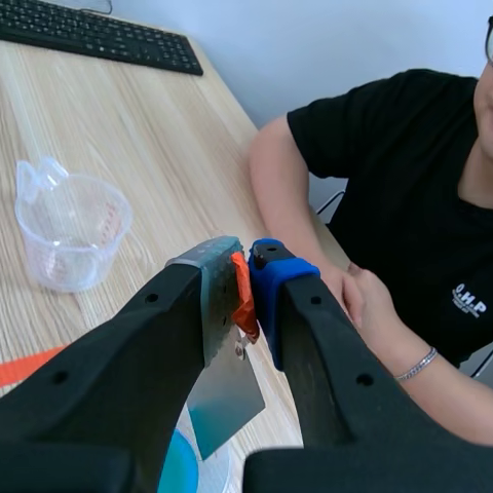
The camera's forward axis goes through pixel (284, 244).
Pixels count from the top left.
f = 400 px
Q1. How many inches is the empty cup from the camera along each axis? The axes are x right, y down, z forward; give signed x, y, z.
A1. (-9.1, -0.7, 16.9)

Q2. What is the camera-relative position of the blue liquid, in inches, with the axes x right, y down, z forward?
A2. (-3.4, 7.1, 12.5)

